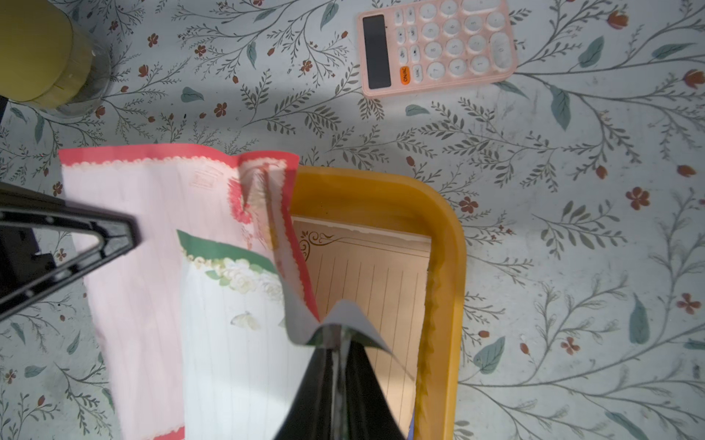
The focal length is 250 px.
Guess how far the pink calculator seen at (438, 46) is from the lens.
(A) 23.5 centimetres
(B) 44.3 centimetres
A
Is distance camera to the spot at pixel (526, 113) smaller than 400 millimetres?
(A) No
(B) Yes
B
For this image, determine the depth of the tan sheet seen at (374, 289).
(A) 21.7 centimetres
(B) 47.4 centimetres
A
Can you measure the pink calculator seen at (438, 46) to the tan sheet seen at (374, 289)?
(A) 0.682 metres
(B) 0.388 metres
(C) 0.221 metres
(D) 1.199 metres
C
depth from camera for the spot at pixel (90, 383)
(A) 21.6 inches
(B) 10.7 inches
B
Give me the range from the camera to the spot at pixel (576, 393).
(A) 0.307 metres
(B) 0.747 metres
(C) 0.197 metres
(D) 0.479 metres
C
